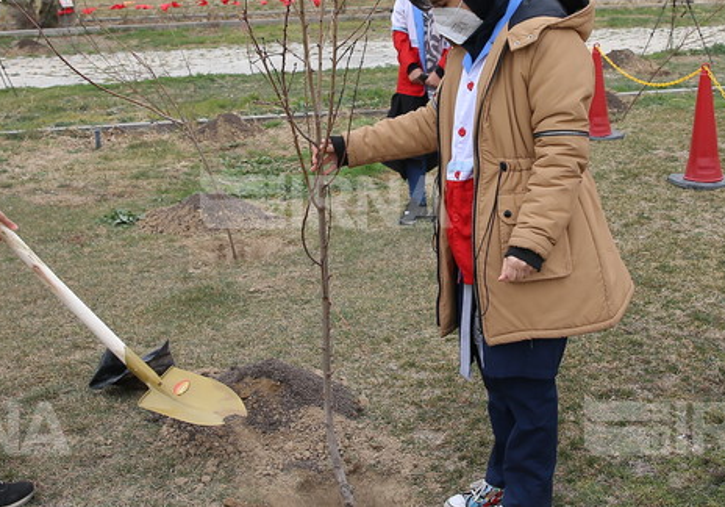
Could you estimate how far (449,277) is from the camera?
300 cm

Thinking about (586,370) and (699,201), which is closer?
(586,370)

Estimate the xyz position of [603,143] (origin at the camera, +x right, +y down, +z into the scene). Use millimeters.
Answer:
(2099, -954, 8276)

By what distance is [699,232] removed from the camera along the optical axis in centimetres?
588

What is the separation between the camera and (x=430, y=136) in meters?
3.10

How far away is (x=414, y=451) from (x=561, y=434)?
1.87ft

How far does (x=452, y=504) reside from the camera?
323cm

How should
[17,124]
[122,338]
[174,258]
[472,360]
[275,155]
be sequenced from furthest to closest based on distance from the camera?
[17,124] > [275,155] > [174,258] > [122,338] > [472,360]

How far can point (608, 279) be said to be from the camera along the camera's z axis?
276cm

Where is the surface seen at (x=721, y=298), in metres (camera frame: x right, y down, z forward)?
(1.83, 0.23, 4.87)

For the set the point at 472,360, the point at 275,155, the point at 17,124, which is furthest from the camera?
the point at 17,124

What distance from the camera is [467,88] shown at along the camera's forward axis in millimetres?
2822

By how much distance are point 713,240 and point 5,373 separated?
392cm

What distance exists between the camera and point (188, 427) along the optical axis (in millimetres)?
3859

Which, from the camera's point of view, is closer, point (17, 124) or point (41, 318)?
point (41, 318)

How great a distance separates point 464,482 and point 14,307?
2.90 m

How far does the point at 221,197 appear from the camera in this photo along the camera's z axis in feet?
21.9

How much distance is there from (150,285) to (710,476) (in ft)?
10.7

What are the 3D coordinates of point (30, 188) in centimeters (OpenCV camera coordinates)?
(-252, -51, 767)

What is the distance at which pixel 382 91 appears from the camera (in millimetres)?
10851

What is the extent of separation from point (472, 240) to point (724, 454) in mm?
1396

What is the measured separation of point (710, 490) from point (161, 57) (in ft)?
42.0

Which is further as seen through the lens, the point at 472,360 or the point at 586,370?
the point at 586,370
